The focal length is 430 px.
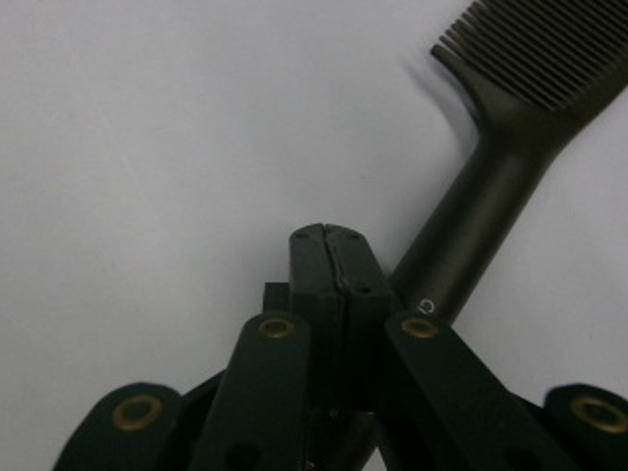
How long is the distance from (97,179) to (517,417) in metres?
0.109

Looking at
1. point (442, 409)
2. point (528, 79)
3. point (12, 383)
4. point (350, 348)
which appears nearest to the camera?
point (442, 409)

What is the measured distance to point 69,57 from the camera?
11.5 centimetres

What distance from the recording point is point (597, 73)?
13.0 cm

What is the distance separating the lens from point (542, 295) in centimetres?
12.5

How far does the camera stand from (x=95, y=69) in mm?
116

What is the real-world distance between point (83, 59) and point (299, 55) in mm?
61

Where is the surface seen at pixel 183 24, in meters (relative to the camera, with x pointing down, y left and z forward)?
(-0.061, 0.038, 0.121)

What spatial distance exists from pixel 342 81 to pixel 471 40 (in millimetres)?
39

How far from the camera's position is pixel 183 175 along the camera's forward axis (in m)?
0.116

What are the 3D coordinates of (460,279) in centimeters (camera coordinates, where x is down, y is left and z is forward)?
(0.9, -3.1, 9.2)

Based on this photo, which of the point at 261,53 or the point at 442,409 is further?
the point at 261,53

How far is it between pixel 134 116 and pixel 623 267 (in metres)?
0.147

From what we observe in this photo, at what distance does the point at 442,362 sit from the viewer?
6.4 centimetres

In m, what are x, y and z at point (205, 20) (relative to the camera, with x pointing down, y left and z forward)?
(-0.063, 0.032, 0.122)

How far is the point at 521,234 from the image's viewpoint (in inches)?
4.97

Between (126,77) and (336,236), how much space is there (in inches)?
3.01

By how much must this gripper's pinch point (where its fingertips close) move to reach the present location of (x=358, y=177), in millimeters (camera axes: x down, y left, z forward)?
(-23, -11, 9)

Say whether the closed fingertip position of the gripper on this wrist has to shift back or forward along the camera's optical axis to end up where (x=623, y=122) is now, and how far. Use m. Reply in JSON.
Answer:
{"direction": "forward", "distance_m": 0.022}

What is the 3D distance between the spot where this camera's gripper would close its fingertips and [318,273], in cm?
3.1

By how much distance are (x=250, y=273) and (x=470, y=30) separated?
0.094 metres

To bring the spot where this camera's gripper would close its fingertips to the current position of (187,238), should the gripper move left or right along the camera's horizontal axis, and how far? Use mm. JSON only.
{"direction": "left", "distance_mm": 36}

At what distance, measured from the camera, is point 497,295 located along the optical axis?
0.404 feet

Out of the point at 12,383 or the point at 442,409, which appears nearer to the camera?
the point at 442,409

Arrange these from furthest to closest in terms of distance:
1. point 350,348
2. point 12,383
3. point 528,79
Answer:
point 528,79
point 12,383
point 350,348

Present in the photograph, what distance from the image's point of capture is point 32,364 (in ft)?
0.342

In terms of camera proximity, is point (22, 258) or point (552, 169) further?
point (552, 169)
